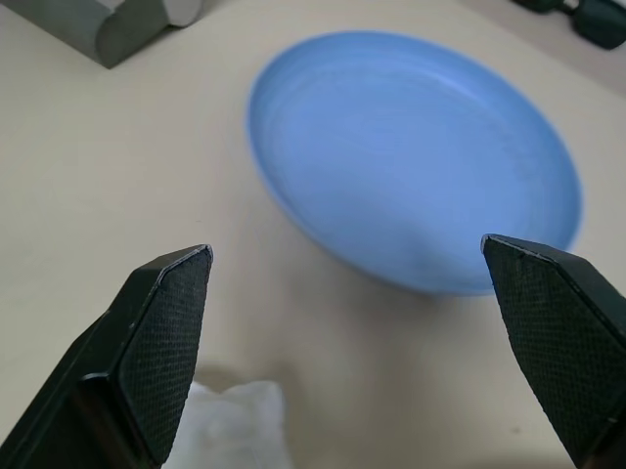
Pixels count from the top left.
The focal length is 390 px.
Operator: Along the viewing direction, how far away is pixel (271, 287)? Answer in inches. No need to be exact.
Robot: 7
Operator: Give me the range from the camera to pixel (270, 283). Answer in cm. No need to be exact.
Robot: 17
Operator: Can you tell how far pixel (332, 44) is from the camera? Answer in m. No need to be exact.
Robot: 0.25
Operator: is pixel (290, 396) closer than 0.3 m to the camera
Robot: yes
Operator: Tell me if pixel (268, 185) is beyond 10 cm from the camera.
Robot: yes
